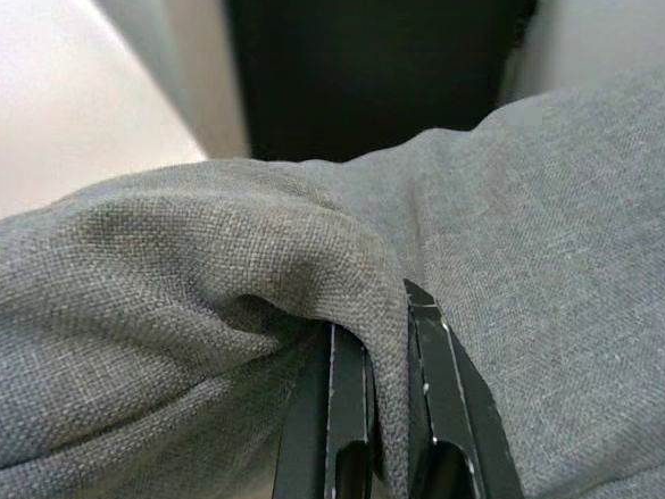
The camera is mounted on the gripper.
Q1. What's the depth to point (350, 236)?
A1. 85 mm

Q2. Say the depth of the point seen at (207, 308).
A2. 84 mm

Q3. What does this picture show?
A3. It's a close-up of grey, coarsely woven fabric with a fold held between two black gripper fingers, in front of a blurry background with a dark area in the middle and pale surfaces on either side.

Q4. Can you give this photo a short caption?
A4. A black gripper pinches a fold of grey woven fabric.

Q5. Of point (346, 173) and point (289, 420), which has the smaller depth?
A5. point (289, 420)

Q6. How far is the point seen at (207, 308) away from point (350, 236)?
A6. 29 mm

